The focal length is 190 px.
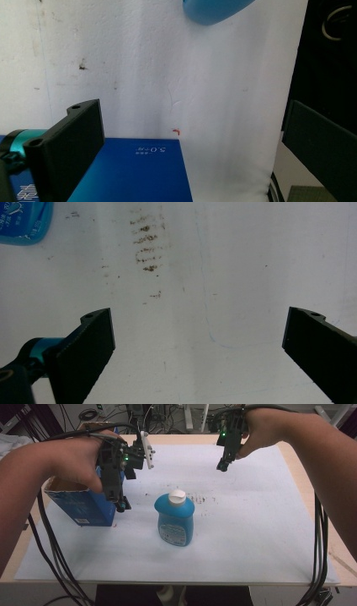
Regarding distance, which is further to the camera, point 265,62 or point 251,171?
point 251,171

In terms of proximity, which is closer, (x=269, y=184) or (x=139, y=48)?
(x=139, y=48)

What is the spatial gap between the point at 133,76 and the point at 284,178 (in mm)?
1179

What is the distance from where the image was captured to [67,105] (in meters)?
0.223

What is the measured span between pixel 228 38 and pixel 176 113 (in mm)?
110

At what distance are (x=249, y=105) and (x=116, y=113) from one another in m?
0.170

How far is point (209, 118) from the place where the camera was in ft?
0.812

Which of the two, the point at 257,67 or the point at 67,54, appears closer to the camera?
the point at 67,54

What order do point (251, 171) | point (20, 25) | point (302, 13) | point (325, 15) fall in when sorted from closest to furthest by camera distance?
point (20, 25), point (302, 13), point (251, 171), point (325, 15)

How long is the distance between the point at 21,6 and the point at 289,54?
0.304 m

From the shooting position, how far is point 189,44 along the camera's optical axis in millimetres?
221

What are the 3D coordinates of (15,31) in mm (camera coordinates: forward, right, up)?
(197, -171, 73)

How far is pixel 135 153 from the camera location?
0.675ft

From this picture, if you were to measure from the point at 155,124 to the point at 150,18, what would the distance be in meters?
0.126

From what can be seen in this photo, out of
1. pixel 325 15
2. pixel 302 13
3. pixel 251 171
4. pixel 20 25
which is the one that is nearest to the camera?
pixel 20 25

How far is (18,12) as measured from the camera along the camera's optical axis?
193mm

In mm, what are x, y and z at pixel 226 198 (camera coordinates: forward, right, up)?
(283, 72, -145)

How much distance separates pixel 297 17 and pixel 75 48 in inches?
10.20

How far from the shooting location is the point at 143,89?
228 mm

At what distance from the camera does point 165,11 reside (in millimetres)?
209

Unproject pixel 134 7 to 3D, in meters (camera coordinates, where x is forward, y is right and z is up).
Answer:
(0.204, -0.047, 0.101)

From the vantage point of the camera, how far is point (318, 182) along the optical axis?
111.4 centimetres

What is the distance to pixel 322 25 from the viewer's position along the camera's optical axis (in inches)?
12.39
